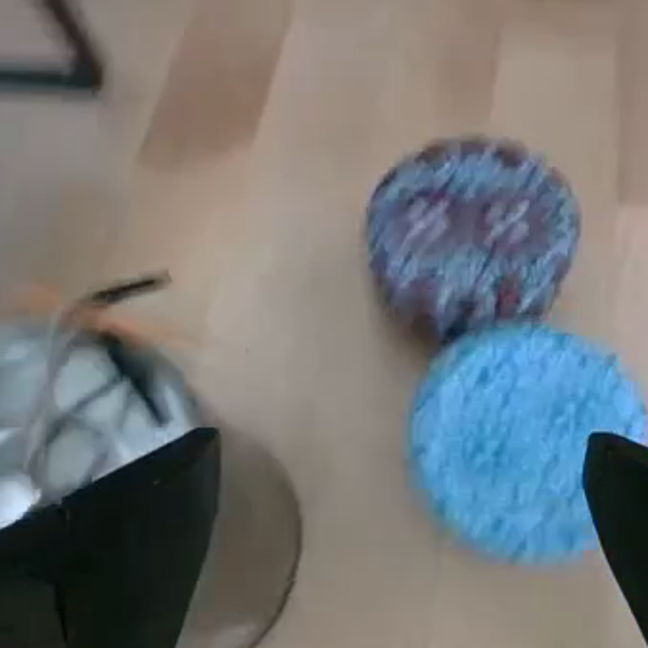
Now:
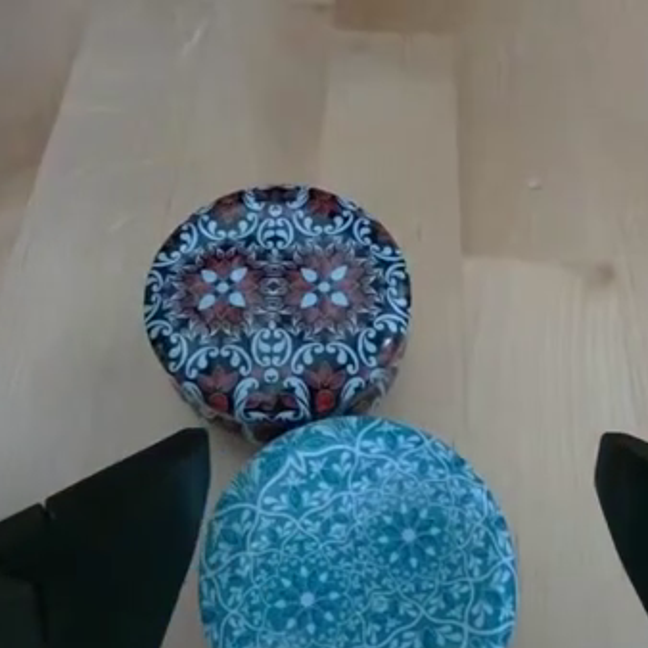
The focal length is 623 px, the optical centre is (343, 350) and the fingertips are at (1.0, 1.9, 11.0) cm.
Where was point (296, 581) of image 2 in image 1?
[481, 438]
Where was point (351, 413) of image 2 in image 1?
[526, 316]
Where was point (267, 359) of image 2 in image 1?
[465, 270]
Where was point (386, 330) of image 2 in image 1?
[559, 254]
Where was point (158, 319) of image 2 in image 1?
[380, 236]
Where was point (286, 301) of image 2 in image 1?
[480, 228]
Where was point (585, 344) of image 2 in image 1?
out of view
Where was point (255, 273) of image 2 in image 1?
[456, 205]
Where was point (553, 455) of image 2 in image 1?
out of view
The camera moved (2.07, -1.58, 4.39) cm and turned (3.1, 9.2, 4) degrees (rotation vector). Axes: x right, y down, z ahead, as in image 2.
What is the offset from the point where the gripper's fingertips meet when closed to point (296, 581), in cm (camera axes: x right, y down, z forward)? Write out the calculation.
Match in image 1: (481, 438)
Lens distortion: small
With the camera's turn undone = (481, 438) rotated by (-3.1, -9.2, -4) degrees = (386, 464)
Disparity in y = 464 - 581 = -117 px
Pixels from centre = 464 - 350 = 114 px
Depth = (focal length * move down - pixels from centre * move ahead) / disparity = (623 * (-1.58) - 114 * 4.39) / (-117) = (-984.34 - 500.46) / (-117) = -1484.8 / (-117) = 12.7 cm
Right of the camera = (x - centre x) * depth / focal length = (296 - 343) * 12.7 / 623 = -1.0 cm
Down from the camera = (y - centre y) * depth / focal length = (581 - 350) * 12.7 / 623 = 4.7 cm
From the fingertips = (right, down, depth) - fingertips = (-1.0, 4.7, 12.7) - (1.0, 1.9, 11.0) = (-2.0, 2.8, 1.7) cm
Between the fingers? no
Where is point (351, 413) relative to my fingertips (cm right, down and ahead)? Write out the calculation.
Match in image 1: (526, 316)
Lens distortion: small
With the camera's turn undone = (526, 316) rotated by (-3.1, -9.2, -4) degrees = (420, 342)
Disparity in y = 342 - 413 = -71 px
Pixels from centre = 342 - 350 = -8 px
Depth = (focal length * move down - pixels from centre * move ahead) / disparity = (623 * (-1.58) - (-8) * 4.39) / (-71) = (-984.34 - (-35.12)) / (-71) = -949.22 / (-71) = 13.4 cm
Right of the camera = (x - centre x) * depth / focal length = (351 - 343) * 13.4 / 623 = 0.2 cm
Down from the camera = (y - centre y) * depth / focal length = (413 - 350) * 13.4 / 623 = 1.4 cm
From the fingertips = (right, down, depth) - fingertips = (0.2, 1.4, 13.4) - (1.0, 1.9, 11.0) = (-0.8, -0.5, 2.4) cm
Between the fingers? no
